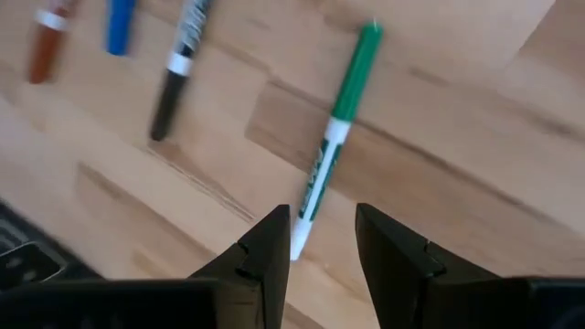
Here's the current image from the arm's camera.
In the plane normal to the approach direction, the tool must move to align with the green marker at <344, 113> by 1.2cm right and 2.7cm up.
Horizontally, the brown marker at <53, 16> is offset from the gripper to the left.
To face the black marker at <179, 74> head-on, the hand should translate 8.0cm left and 4.5cm up.
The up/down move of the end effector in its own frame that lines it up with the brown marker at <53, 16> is 7.9cm up.
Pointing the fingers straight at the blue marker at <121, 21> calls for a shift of 11.7cm left and 7.4cm up.
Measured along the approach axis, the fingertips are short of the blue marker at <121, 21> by 10.0cm.
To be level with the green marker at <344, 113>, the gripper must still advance 5.2cm.
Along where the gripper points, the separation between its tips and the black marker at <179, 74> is 8.4cm.
